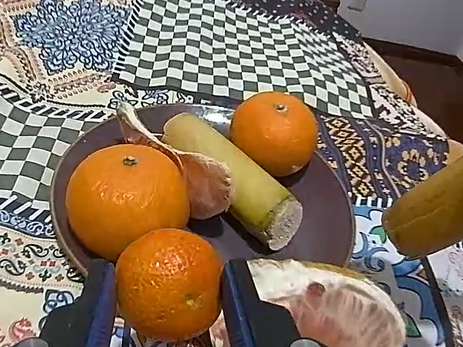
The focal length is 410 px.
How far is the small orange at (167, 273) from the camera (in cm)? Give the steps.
Real size ≈ 3.3 cm
Opposite edges: (165, 340), (170, 228)
Size in the image = √((170 - 165)² + (340 - 228)²) = 112 px
Depth = focal length · real size / size in the image = 410 · 3.3 / 112 = 12.1 cm
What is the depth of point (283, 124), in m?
0.263
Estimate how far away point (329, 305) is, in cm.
17.3
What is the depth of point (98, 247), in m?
0.201
